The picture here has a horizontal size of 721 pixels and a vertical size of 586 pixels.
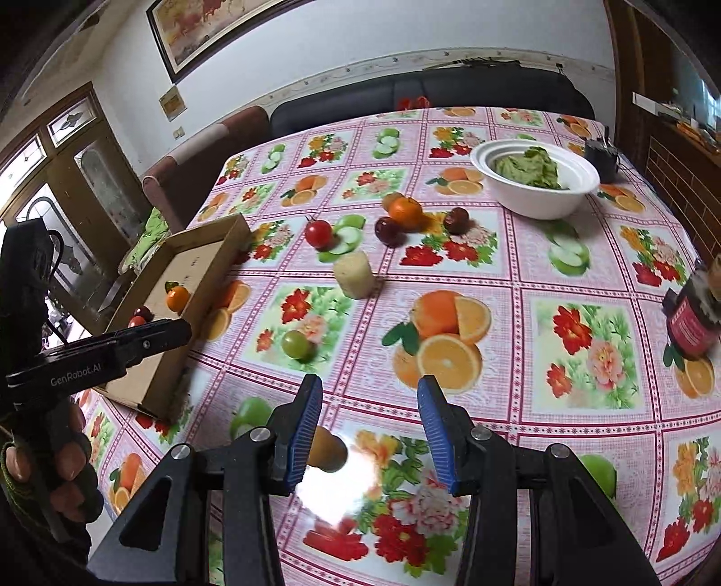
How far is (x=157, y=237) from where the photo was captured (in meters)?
1.721

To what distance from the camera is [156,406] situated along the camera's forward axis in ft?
0.650

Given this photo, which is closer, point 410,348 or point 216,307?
point 410,348

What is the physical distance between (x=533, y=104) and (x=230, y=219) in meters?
1.419

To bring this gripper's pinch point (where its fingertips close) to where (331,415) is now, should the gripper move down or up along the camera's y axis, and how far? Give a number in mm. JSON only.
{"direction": "down", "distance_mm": 37}

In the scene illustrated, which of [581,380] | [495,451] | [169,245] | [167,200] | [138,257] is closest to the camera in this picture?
[495,451]

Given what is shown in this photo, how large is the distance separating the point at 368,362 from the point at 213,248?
1.102ft

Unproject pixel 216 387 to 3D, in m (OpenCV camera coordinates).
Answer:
(-0.141, 0.071, 0.223)

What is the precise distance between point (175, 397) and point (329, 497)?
0.634ft

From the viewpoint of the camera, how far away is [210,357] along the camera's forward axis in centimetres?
24.8

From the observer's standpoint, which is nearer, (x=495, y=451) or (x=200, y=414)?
(x=495, y=451)

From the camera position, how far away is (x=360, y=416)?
0.178 meters

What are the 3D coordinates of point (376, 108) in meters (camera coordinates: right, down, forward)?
(0.041, -1.049, 1.166)

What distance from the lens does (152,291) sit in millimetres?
367

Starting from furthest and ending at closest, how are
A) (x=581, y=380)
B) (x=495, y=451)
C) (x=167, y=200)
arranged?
(x=167, y=200) > (x=581, y=380) > (x=495, y=451)

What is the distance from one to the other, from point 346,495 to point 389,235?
232 mm

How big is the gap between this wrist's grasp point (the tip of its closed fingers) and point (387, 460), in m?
0.063

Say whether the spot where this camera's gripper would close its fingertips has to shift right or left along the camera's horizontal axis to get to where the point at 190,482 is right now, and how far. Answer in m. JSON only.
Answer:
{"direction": "left", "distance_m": 0.049}

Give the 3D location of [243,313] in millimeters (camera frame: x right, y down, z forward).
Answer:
(-134, 3, 276)

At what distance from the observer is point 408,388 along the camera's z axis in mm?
183

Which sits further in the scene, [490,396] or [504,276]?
[504,276]

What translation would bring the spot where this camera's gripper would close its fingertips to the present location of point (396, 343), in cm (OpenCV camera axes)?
(2.1, -1.1, 7.9)

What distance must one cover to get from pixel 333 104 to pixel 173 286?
1.438 meters

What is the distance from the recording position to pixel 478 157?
0.849 ft

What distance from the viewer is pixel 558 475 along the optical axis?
53 millimetres

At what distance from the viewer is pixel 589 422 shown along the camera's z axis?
127 mm

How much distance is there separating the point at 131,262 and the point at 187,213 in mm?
1081
